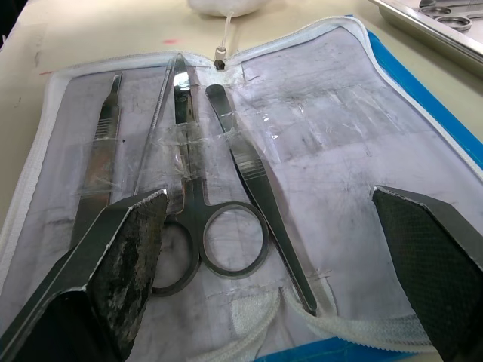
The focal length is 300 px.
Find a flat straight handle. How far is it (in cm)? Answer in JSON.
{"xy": [103, 158], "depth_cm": 11.9}
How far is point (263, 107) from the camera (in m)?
0.134
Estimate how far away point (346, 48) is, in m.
0.155
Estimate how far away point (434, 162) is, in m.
0.107
